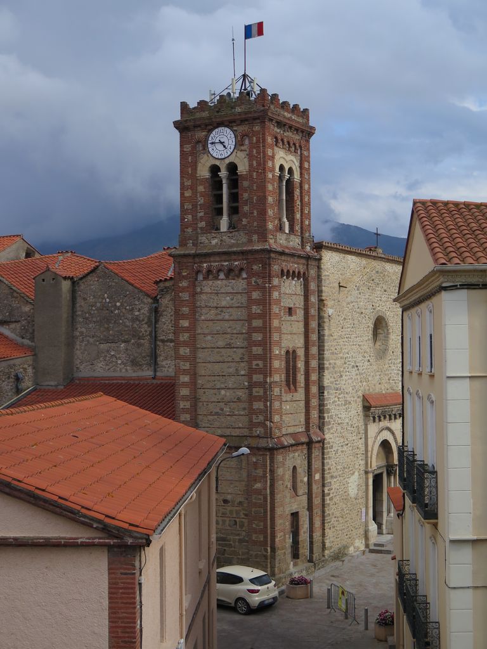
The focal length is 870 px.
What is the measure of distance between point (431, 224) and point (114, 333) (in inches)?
772

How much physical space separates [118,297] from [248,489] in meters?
9.71

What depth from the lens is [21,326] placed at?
119 feet

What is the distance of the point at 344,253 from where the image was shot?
35.7m

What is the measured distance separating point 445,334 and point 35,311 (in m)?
23.8

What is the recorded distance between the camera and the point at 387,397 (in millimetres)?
38094

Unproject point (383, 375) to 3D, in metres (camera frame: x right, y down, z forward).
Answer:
(6.15, 2.25, 38.47)

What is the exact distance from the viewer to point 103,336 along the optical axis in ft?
115

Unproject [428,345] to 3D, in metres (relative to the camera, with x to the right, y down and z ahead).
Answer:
(3.74, 0.42, 17.70)

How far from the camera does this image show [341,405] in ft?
114

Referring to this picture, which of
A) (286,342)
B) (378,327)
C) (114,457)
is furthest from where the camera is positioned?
(378,327)

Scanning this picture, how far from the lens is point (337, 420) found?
112ft

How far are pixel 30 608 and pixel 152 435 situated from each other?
6.70 m

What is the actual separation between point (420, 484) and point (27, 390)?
22247 millimetres

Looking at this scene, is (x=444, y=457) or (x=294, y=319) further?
(x=294, y=319)

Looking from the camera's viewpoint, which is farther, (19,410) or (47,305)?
(47,305)

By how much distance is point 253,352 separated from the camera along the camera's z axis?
30.1 metres

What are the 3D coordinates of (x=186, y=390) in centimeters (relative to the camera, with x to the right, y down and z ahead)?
(-203, 235, 3095)

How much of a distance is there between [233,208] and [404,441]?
40.9ft

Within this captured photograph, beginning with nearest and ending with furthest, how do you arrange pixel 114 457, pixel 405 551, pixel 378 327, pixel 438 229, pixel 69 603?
pixel 69 603 → pixel 114 457 → pixel 438 229 → pixel 405 551 → pixel 378 327

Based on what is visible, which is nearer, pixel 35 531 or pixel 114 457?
pixel 35 531

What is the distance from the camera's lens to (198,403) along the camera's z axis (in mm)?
30906

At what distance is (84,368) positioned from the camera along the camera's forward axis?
35438 mm
